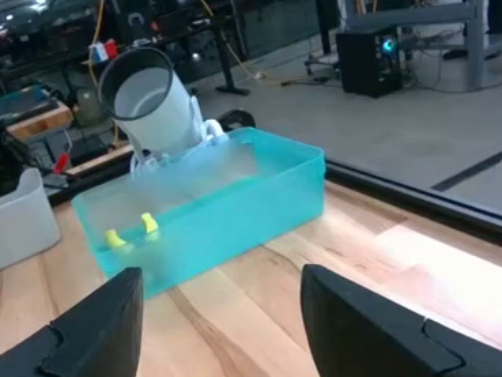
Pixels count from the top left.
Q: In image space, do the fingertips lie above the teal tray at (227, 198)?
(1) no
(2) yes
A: (1)
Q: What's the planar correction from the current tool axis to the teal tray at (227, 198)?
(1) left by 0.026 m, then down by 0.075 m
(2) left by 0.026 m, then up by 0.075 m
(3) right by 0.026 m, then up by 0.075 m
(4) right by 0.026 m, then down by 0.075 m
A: (4)
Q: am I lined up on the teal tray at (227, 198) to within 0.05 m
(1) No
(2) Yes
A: (1)
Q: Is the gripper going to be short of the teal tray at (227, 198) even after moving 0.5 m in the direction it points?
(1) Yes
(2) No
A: (2)
